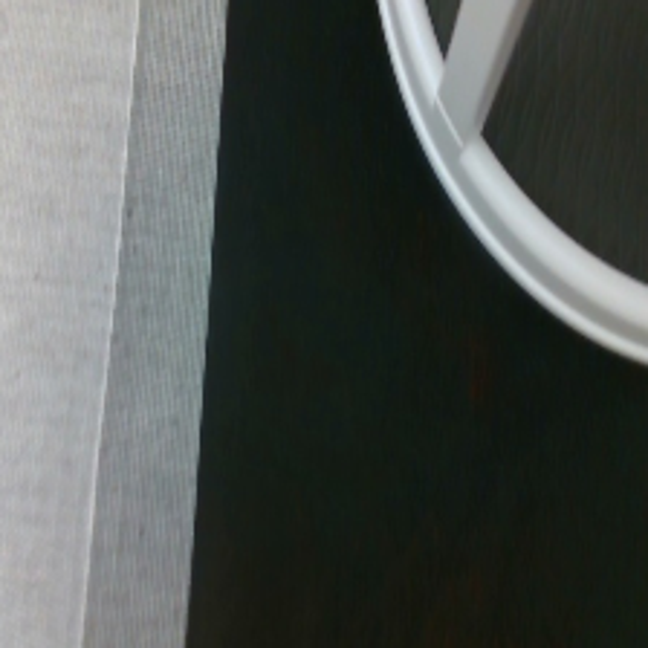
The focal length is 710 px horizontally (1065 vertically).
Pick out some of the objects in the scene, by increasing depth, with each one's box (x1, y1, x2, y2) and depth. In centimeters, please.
white plastic ring: [379, 0, 648, 364]; 29.7 cm
white fabric cloth: [0, 0, 226, 648]; 33.4 cm

